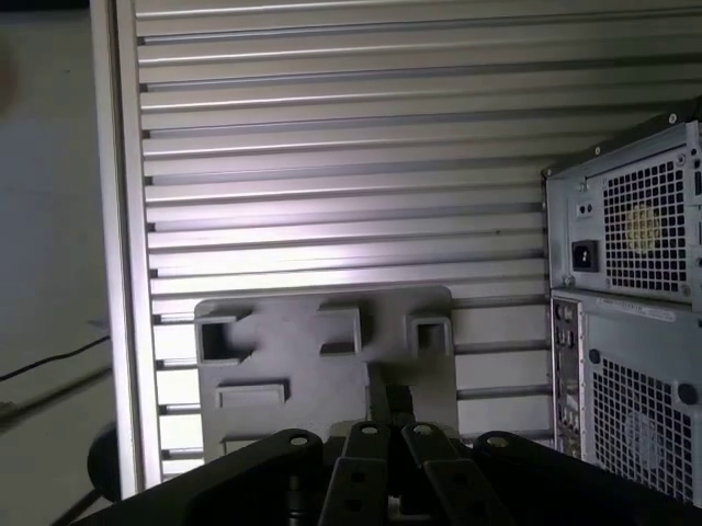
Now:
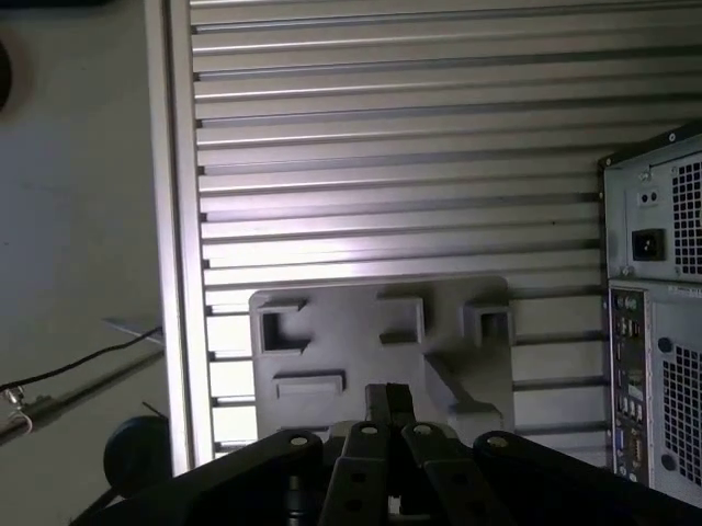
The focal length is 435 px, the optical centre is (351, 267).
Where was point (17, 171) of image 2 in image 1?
[0, 173]
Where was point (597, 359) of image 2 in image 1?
[541, 368]
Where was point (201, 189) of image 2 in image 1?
[148, 199]
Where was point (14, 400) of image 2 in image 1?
out of view
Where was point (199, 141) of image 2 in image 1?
[145, 152]
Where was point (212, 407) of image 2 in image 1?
[159, 414]
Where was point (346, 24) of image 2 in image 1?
[291, 35]
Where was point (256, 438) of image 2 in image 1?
[202, 446]
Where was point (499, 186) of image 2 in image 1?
[443, 196]
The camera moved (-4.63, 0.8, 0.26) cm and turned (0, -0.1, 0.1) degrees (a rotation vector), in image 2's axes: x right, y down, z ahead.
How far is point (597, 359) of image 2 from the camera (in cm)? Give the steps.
In image 1: (541, 368)
Lens distortion: small
With the camera's turn undone = (541, 368) rotated by (0, 0.1, -0.1) degrees = (542, 368)
Shift in x = 542 - 597 = -55 px
Pixels from centre = 542 - 351 = 191 px
Depth = (focal length × move right - pixels from centre × move ahead) / shift = (435 × (-4.63) - 191 × 0.26) / (-55) = (-2014.05 - 49.66) / (-55) = -2063.71 / (-55) = 37.5 cm
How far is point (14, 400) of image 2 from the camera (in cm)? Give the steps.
In image 1: out of view, so can't triangulate
Depth by eye ≈ 45.2 cm
